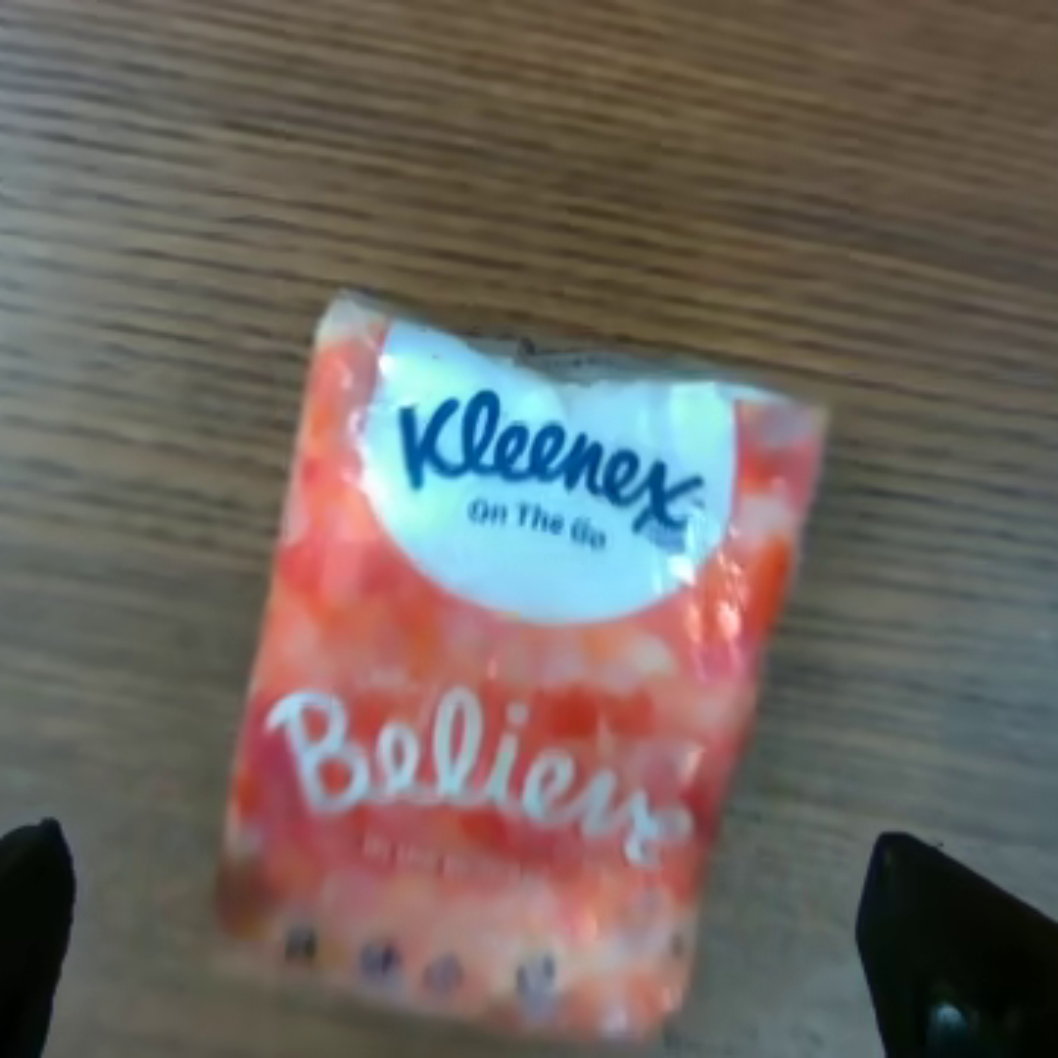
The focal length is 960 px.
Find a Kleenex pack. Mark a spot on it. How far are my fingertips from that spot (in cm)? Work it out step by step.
Where the fingertips would meet: pixel (462, 876), depth ≈ 9.5 cm
Kleenex pack: pixel (518, 662), depth ≈ 9.4 cm
Forward = object depth - fingertip depth = 9.4 - 9.5 = -0.1 cm
Right of the fingertips ≈ 0.6 cm
Down from the fingertips ≈ -2.1 cm
Total distance = sqrt(forward^2 + right^2 + down^2) = sqrt((-0.1)^2 + 0.6^2 + (-2.1)^2) = 2.2 cm
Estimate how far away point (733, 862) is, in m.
0.13
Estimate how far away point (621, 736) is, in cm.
9.5
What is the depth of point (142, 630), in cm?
12.4
